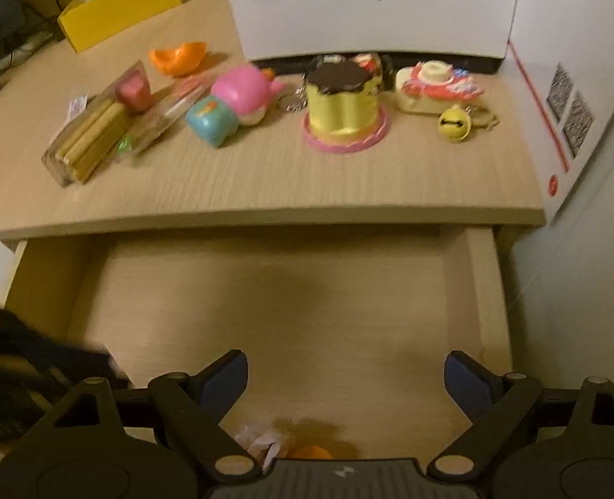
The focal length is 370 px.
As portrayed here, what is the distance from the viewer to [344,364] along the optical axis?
27.3 cm

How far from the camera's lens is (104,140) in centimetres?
25.2

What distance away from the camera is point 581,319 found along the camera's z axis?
0.436ft

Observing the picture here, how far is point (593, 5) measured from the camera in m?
0.097

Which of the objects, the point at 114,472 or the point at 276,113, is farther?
the point at 276,113

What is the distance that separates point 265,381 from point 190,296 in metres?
0.105

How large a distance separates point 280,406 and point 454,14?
31.2cm

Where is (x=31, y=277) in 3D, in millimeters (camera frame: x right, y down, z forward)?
(-273, 23, 286)

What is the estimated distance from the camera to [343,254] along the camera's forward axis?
319 millimetres

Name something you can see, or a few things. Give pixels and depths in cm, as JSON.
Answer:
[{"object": "desk", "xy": [251, 190], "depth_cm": 21.7}, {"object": "open drawer", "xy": [291, 310], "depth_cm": 30.1}]

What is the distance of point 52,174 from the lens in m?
0.249

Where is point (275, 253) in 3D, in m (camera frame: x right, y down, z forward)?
(-0.028, 0.004, 0.329)

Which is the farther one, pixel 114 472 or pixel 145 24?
pixel 145 24

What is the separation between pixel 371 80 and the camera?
0.198 meters

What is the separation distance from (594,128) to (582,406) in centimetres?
12.1

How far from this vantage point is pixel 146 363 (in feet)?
0.965

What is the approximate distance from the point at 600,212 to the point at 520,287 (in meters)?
0.094

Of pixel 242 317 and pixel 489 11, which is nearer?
pixel 489 11
